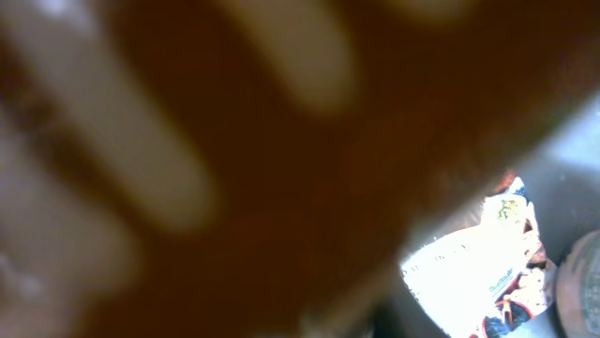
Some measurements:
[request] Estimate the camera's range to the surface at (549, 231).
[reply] 0.134 meters
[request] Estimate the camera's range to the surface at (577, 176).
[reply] 0.140 meters
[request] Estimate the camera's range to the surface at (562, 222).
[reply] 0.135 meters
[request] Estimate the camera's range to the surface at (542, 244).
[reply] 0.133 meters
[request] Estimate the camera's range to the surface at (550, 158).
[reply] 0.143 meters
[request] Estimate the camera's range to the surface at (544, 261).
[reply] 0.131 meters
